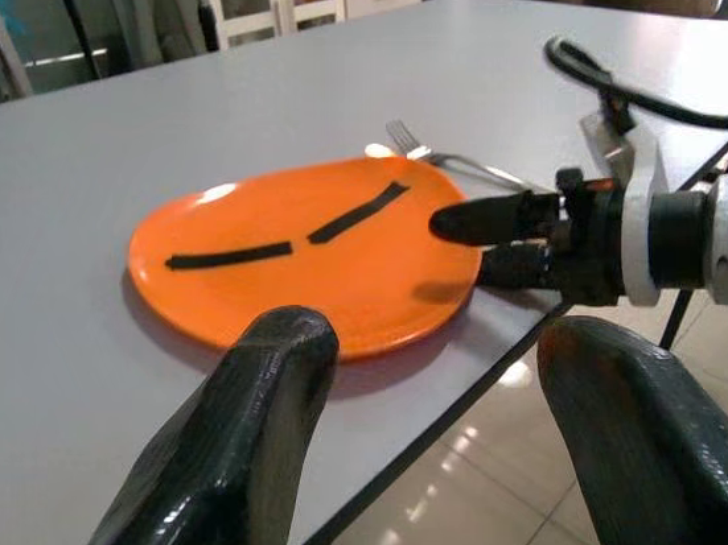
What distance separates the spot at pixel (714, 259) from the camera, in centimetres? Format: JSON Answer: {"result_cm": 21.9}
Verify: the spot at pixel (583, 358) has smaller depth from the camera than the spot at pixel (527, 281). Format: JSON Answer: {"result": true}
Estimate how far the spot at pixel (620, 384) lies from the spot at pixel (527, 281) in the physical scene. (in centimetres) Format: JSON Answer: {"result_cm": 23.7}
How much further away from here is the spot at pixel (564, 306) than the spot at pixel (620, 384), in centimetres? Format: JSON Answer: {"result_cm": 23.5}
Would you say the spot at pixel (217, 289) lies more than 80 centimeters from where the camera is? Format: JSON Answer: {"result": false}
